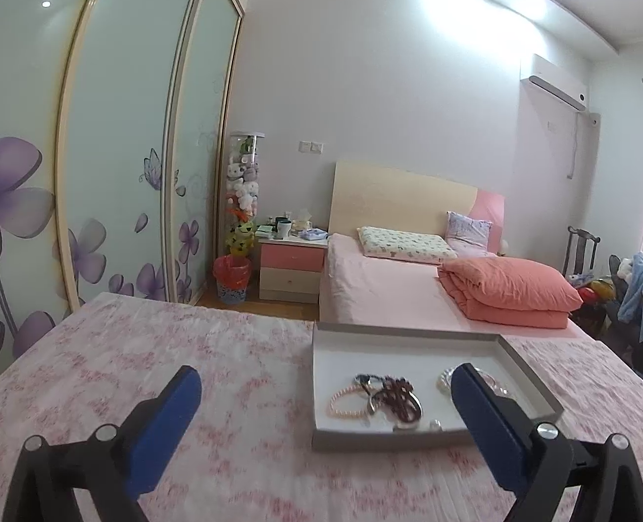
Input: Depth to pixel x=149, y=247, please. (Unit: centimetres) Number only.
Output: 131
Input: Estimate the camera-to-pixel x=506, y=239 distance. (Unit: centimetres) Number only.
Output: 240
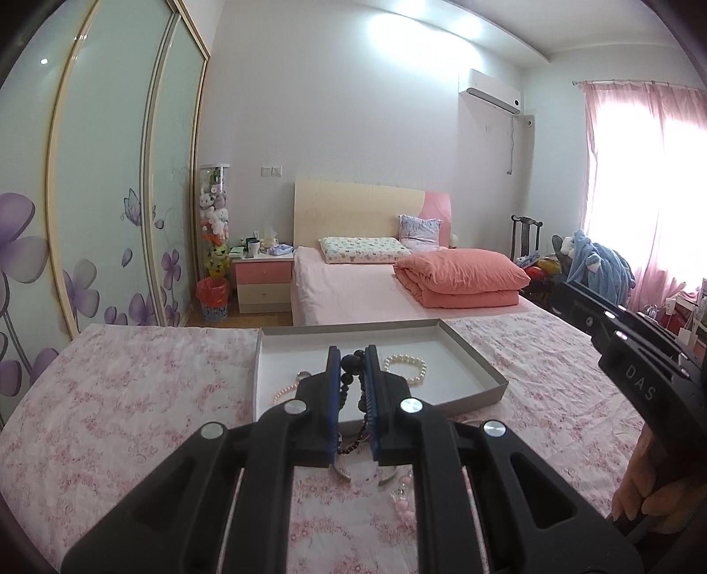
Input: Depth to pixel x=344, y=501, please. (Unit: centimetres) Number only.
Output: 19
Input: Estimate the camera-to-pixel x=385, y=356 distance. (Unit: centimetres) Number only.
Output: 42
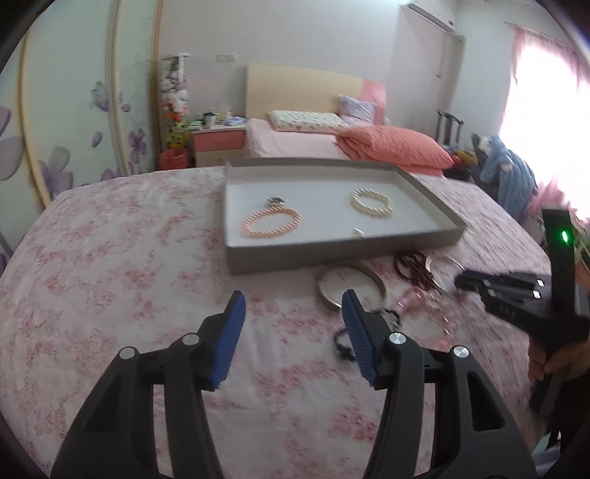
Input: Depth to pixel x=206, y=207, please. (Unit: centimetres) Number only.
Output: 28
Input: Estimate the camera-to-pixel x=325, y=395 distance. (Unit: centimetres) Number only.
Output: 13
